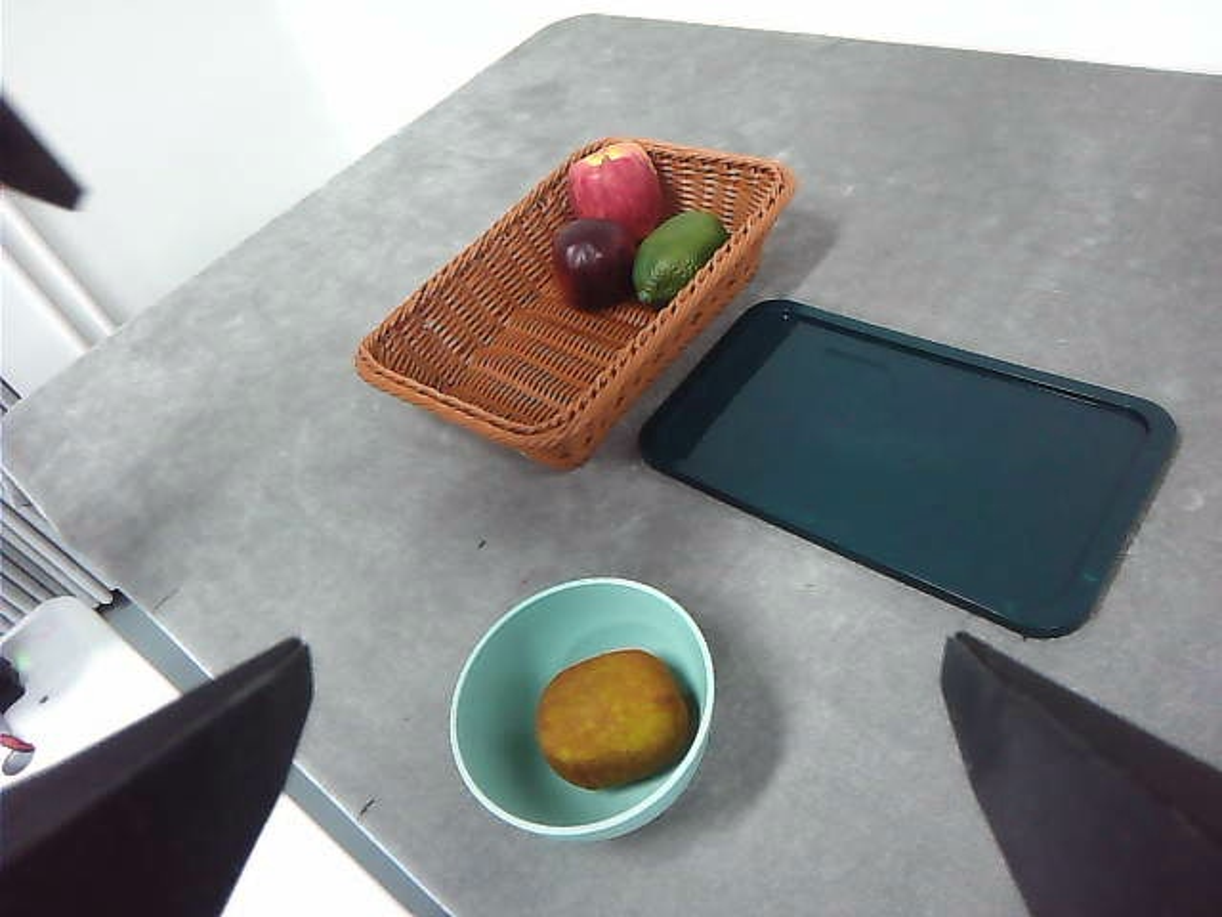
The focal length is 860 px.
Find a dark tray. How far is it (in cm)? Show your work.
Pixel: (917, 461)
Edges: (707, 353), (1131, 537)
Span in the image = sqrt((1131 - 707)^2 + (537 - 353)^2) = 462 px
Actual span ≈ 26.9 cm
Distance from the camera = focal length * actual span / span in the image = 860 * 26.9 / 462 = 50.1 cm
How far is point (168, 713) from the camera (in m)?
0.10
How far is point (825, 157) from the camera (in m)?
0.70
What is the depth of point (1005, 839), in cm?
10.6
